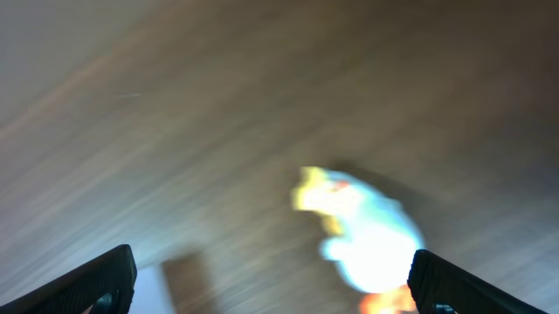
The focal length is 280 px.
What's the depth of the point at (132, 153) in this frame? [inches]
~14.7 inches
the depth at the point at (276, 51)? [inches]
~14.2 inches
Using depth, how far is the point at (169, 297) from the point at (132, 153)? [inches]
~7.4 inches
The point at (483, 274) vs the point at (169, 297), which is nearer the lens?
the point at (483, 274)
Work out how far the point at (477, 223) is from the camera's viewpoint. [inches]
~11.2 inches
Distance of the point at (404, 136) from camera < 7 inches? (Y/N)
N
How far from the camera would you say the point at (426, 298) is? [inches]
~3.3 inches
